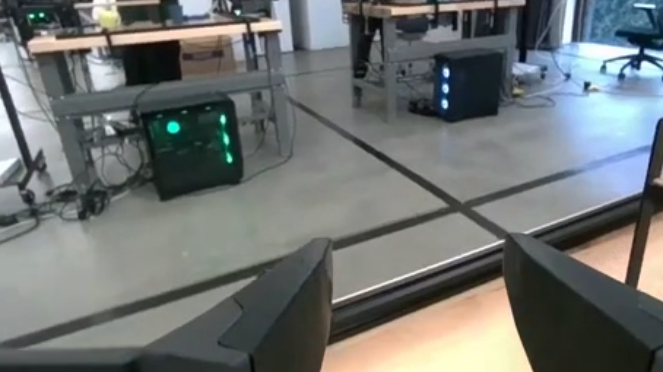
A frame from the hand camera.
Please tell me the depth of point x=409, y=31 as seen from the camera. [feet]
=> 11.8 feet.
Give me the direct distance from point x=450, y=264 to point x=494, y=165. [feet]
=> 8.1 feet.
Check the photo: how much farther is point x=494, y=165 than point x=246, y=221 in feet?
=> 1.3 feet.
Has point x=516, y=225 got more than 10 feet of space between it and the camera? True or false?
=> False.
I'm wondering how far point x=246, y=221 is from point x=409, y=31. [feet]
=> 7.0 feet.
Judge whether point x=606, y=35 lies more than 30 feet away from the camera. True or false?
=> False.
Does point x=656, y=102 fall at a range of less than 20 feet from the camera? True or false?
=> True.
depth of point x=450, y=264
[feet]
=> 1.3 feet.
